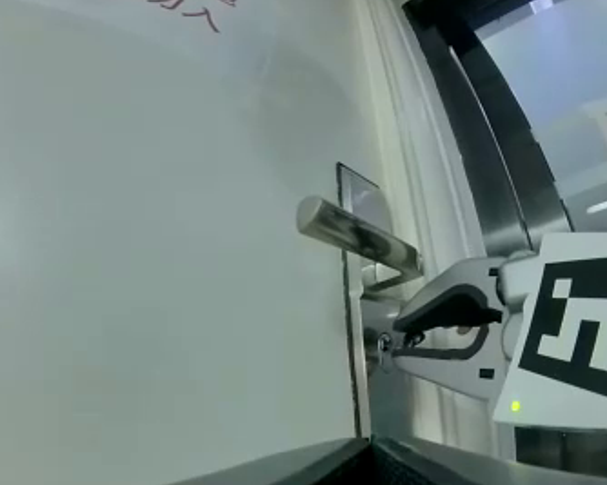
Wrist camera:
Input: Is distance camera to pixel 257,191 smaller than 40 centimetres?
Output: yes
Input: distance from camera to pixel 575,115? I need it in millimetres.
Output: Looks like 492 millimetres.
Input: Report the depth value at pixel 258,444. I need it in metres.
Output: 0.142 metres.
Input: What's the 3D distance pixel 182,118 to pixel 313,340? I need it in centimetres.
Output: Close to 19.5 centimetres.
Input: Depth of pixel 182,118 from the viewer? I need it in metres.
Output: Somewhere near 0.208 metres.
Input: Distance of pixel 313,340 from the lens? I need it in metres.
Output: It's 0.199 metres away.
